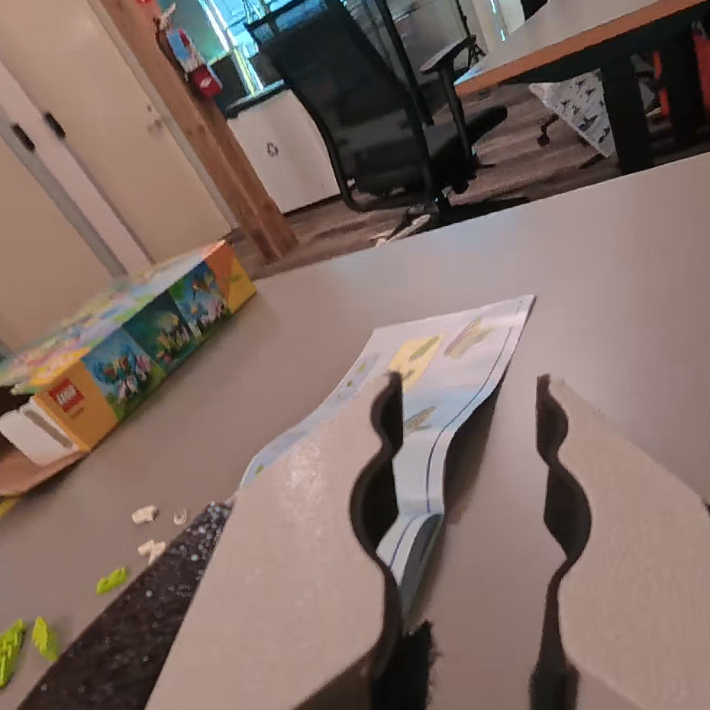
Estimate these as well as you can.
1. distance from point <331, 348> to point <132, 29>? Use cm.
357.5 centimeters.
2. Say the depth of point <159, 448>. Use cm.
47.6 centimeters.
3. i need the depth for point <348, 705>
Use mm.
65 millimeters.
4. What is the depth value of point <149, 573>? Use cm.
8.5 centimeters.
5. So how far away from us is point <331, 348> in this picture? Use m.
0.479 meters.
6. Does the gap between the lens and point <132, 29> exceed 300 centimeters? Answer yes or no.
Yes.
